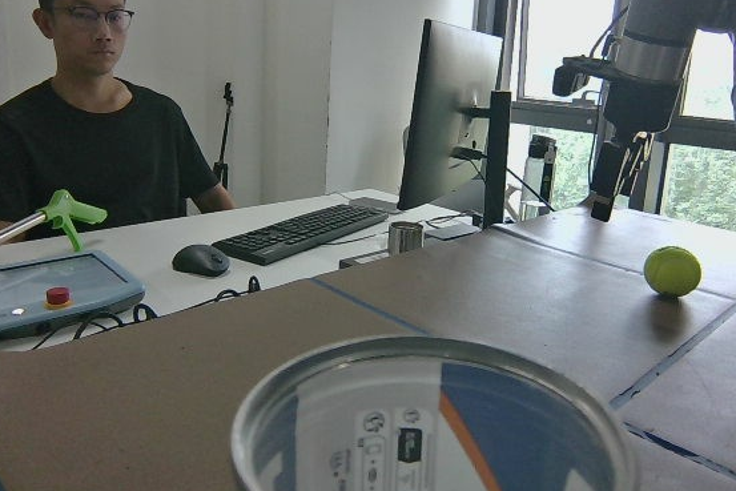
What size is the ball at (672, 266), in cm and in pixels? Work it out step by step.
Physical span ≈ 6.2 cm
Opposite edges: (672, 246), (672, 296)
Span in pixels = 296 − 246 = 50 px
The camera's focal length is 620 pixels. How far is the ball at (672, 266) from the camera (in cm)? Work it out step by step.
Depth = focal length × physical span ÷ span in pixels = 620 × 6.2 ÷ 50 = 76.9 cm
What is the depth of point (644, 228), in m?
1.164
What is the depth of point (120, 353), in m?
0.581
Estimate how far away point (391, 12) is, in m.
2.542
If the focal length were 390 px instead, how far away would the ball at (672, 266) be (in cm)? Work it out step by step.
Depth = focal length × physical span ÷ span in pixels = 390 × 6.2 ÷ 50 = 48.4 cm
